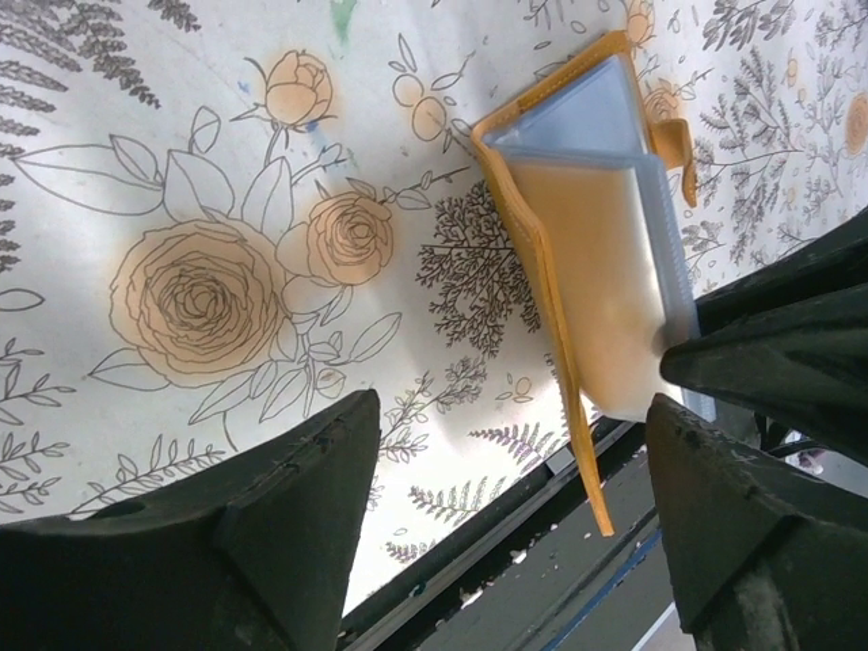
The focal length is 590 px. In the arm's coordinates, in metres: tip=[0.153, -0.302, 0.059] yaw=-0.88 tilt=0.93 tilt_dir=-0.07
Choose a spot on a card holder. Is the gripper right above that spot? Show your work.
Card holder: pixel (575, 183)
Spot straight below the gripper: (404, 362)
Offset right in the image ≈ 0.022 m
Offset up in the image ≈ 0.055 m
Image right, in the arm's axes = (cos(yaw), sin(yaw)) = (cos(-0.88), sin(-0.88)) = (0.637, -0.771)
Image up, in the arm's axes = (-sin(yaw), cos(yaw)) = (0.771, 0.637)
Move = offset right × image right + offset up × image up = 0.022 × (0.637, -0.771) + 0.055 × (0.771, 0.637) = (0.056, 0.018) m
New position = tip + move = (0.153, -0.302) + (0.056, 0.018) = (0.209, -0.284) m
Distance to move = √(0.056² + 0.018²) = 0.059 m
Lined up (within 0.02 m)? 0.059 ≥ 0.02, so no
